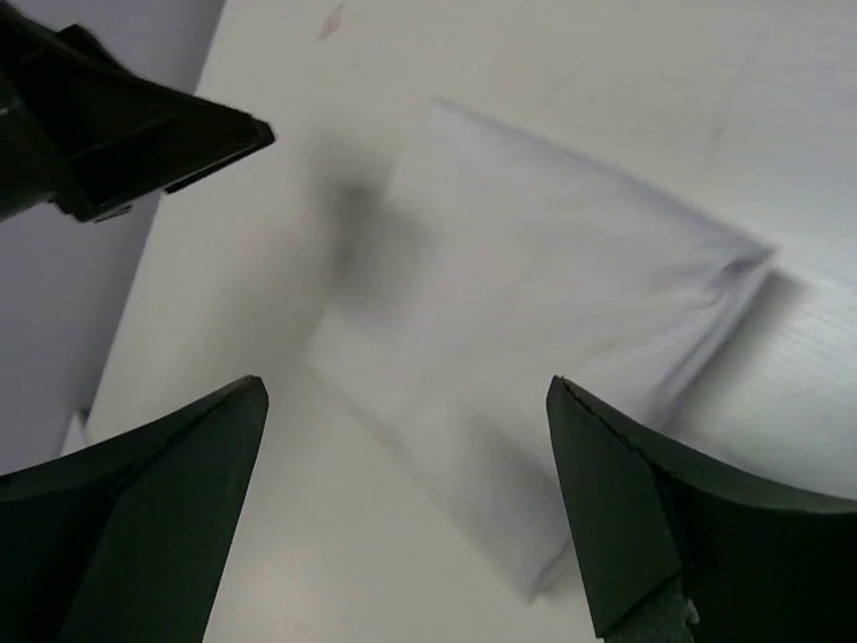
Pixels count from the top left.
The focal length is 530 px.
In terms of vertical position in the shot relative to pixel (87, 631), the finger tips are further up.
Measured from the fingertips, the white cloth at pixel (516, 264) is 0.184 m away.
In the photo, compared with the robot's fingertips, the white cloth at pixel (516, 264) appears higher.
